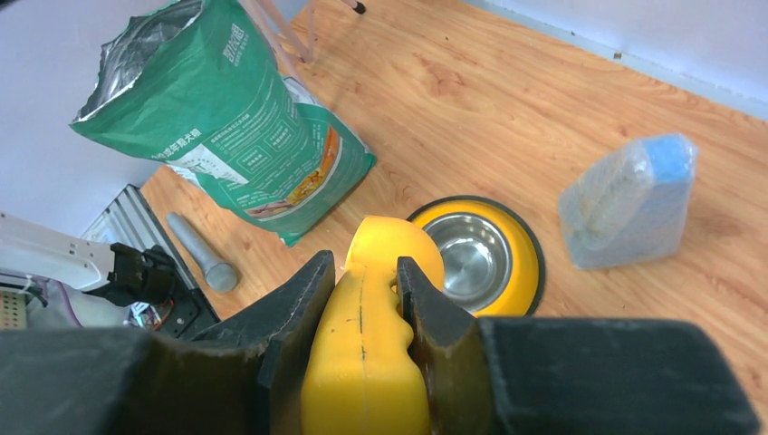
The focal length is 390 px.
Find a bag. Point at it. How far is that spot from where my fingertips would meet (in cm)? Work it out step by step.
Where the fingertips would meet: pixel (364, 262), depth ≈ 14.9 cm
Bag: pixel (193, 106), depth ≈ 35.8 cm
Ahead = object depth − fingertip depth = 35.8 − 14.9 = 20.9 cm
Right of the fingertips ≈ -16.7 cm
Down from the fingertips ≈ -11.9 cm
Total distance = √(ahead² + right² + down²) = √(20.9² + (-16.7)² + (-11.9)²) = 29.3 cm
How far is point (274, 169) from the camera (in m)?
0.450
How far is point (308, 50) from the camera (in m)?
0.766
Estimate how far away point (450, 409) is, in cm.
3.0
